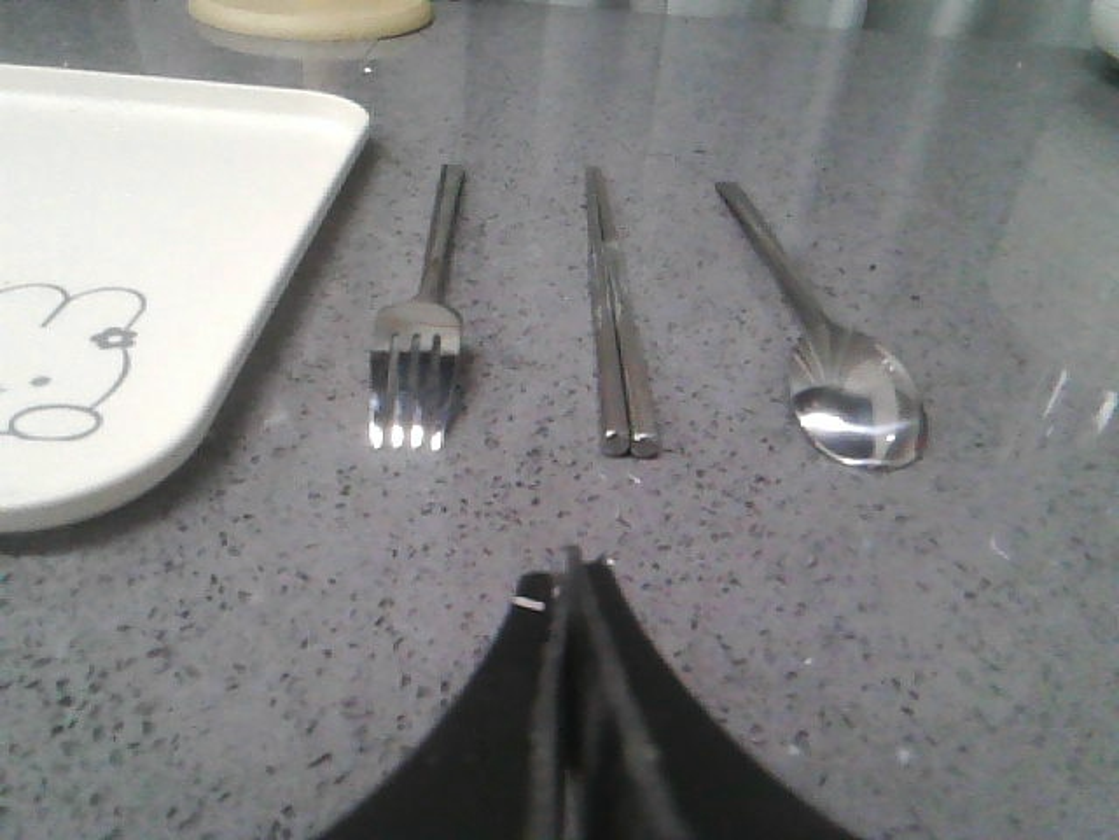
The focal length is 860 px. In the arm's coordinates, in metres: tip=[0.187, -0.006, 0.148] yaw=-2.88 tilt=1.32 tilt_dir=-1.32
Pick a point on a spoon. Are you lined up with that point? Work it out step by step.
Spoon: pixel (831, 350)
Going straight down, the gripper lands at: (567, 815)
Error right in the picture ≈ 0.083 m
Error up in the picture ≈ 0.147 m
Picture right, in the arm's axes = (cos(yaw), sin(yaw)) = (cos(-2.88), sin(-2.88)) = (-0.966, -0.259)
Picture up, in the arm's axes = (-sin(yaw), cos(yaw)) = (0.259, -0.966)
Move = error right × picture right + error up × picture up = 0.083 × (-0.966, -0.259) + 0.147 × (0.259, -0.966) = (-0.042, -0.163) m
New position = tip + move = (0.187, -0.006) + (-0.042, -0.163) = (0.145, -0.169) m
Length of the move = √((-0.042)² + (-0.163)²) = 0.168 m
Lined up (within 0.02 m)? 0.168 ≥ 0.02, so no
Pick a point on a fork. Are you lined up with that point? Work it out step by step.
Fork: pixel (422, 335)
Going straight down, the gripper lands at: (567, 815)
Error right in the picture ≈ -0.037 m
Error up in the picture ≈ 0.121 m
Picture right, in the arm's axes = (cos(yaw), sin(yaw)) = (cos(-2.88), sin(-2.88)) = (-0.966, -0.259)
Picture up, in the arm's axes = (-sin(yaw), cos(yaw)) = (0.259, -0.966)
Move = error right × picture right + error up × picture up = -0.037 × (-0.966, -0.259) + 0.121 × (0.259, -0.966) = (0.067, -0.107) m
New position = tip + move = (0.187, -0.006) + (0.067, -0.107) = (0.254, -0.113) m
Length of the move = √(0.067² + (-0.107)²) = 0.126 m
Lined up (within 0.02 m)? 0.126 ≥ 0.02, so no
